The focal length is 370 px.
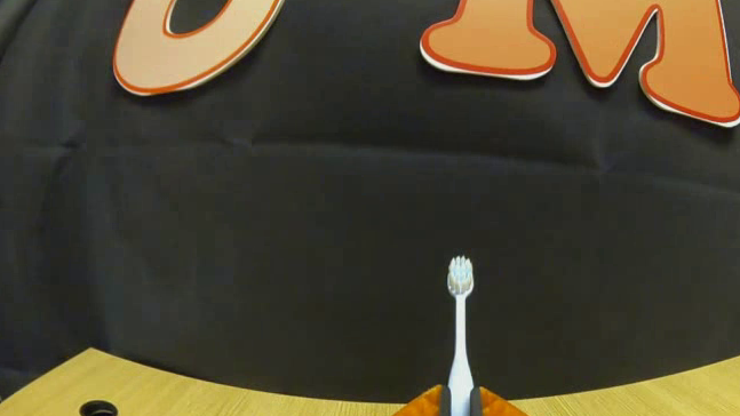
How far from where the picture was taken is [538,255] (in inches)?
12.68

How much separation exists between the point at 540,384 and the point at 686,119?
38.9 centimetres

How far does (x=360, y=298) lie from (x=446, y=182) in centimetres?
15.3

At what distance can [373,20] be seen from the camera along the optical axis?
0.300 m

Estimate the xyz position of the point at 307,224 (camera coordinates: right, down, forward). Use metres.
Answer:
(-0.060, 0.017, 0.344)

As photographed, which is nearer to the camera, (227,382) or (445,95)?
(445,95)

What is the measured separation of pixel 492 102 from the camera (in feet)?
0.985

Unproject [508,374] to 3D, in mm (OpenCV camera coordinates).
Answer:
(148, 215, 352)

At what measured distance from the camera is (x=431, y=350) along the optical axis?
35.5cm

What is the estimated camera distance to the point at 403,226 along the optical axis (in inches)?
13.12

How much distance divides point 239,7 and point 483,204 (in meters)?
0.340

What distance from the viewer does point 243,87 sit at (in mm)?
329

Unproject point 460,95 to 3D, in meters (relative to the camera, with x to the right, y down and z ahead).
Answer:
(0.076, -0.114, 0.303)

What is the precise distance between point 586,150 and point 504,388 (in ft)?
1.035

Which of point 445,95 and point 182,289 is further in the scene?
point 182,289

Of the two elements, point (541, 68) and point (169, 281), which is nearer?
point (541, 68)

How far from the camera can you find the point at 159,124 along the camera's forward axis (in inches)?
13.65

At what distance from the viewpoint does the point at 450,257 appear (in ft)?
1.093

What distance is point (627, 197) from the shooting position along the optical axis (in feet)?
0.981

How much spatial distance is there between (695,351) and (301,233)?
0.549m

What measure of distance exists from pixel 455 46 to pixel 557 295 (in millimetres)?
295
